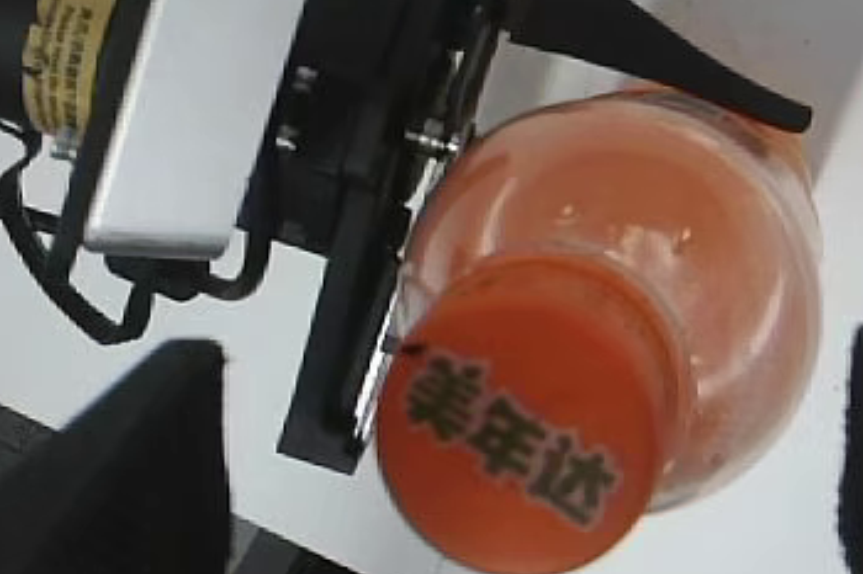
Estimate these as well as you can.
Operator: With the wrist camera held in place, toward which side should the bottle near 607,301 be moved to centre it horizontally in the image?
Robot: left
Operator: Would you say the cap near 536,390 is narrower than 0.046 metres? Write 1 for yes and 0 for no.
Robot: 1
